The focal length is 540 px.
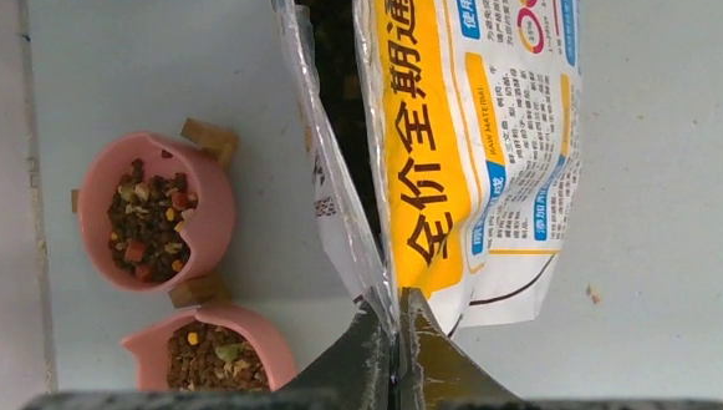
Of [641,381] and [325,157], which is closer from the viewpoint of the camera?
[325,157]

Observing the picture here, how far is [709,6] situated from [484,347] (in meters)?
0.274

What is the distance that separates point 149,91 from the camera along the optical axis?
1.665 ft

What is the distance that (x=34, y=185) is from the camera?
573 millimetres

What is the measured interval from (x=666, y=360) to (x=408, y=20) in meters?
0.302

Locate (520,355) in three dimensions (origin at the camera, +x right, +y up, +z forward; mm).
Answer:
(114, -108, 371)

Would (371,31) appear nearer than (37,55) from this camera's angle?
Yes

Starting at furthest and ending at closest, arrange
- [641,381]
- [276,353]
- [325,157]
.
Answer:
[276,353] > [641,381] > [325,157]

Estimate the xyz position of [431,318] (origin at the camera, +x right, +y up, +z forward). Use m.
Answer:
(0.015, -0.025, 0.115)

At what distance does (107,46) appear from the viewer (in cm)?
52.9

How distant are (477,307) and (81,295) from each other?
463 mm

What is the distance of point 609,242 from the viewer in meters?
0.352

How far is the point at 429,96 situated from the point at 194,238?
0.959 ft

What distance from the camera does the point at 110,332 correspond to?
0.517 meters

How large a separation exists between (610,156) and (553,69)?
6.74 inches

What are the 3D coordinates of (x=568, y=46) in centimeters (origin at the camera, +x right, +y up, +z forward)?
(8.9, 6.8, 22.6)

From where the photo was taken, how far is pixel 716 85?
331 mm

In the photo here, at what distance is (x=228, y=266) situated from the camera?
46.8cm

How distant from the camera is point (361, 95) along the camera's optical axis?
0.472 feet

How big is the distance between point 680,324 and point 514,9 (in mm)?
255

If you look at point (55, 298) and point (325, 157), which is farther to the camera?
point (55, 298)

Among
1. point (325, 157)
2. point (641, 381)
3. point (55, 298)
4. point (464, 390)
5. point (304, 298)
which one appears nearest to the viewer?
point (464, 390)

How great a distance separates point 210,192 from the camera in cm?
42.4
